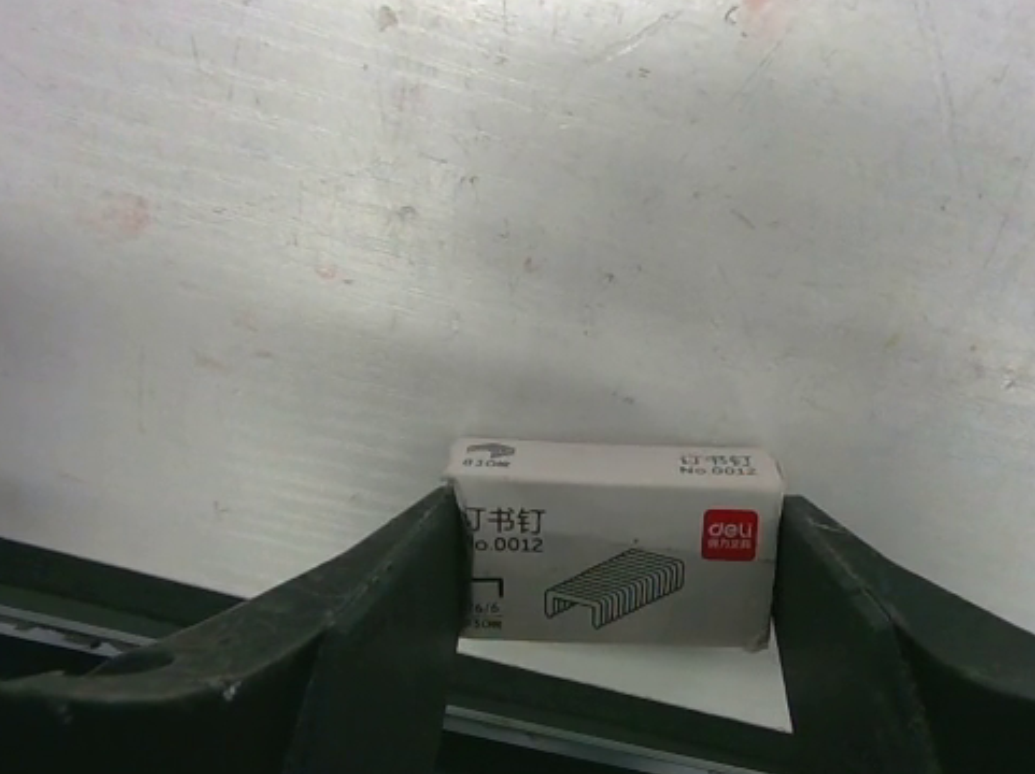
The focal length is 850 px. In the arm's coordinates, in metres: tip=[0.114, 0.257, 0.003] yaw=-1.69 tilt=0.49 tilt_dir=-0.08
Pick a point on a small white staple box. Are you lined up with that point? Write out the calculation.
Small white staple box: pixel (603, 545)
Spot straight below the gripper: (618, 509)
Offset right in the image ~ -0.002 m
Offset up in the image ~ 0.003 m
Image right, in the arm's axes = (cos(yaw), sin(yaw)) = (cos(-1.69), sin(-1.69)) = (-0.119, -0.993)
Image up, in the arm's axes = (-sin(yaw), cos(yaw)) = (0.993, -0.119)
Move = offset right * image right + offset up * image up = -0.002 * (-0.119, -0.993) + 0.003 * (0.993, -0.119) = (0.003, 0.002) m
New position = tip + move = (0.114, 0.257) + (0.003, 0.002) = (0.117, 0.259) m
Distance to move = sqrt(0.003**2 + 0.002**2) = 0.004 m
Lined up (within 0.02 m)? 0.004 < 0.02, so yes
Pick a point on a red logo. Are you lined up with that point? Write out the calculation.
Red logo: pixel (728, 529)
Spot straight below the gripper: (618, 509)
Offset right in the image ~ 0.017 m
Offset up in the image ~ 0.006 m (as if seen from straight overhead; perspective puts the point's pixel below the landing spot)
Image right, in the arm's axes = (cos(yaw), sin(yaw)) = (cos(-1.69), sin(-1.69)) = (-0.119, -0.993)
Image up, in the arm's axes = (-sin(yaw), cos(yaw)) = (0.993, -0.119)
Move = offset right * image right + offset up * image up = 0.017 * (-0.119, -0.993) + 0.006 * (0.993, -0.119) = (0.004, -0.018) m
New position = tip + move = (0.114, 0.257) + (0.004, -0.018) = (0.118, 0.239) m
Distance to move = sqrt(0.004**2 + (-0.018)**2) = 0.018 m
Lined up (within 0.02 m)? 0.018 < 0.02, so yes
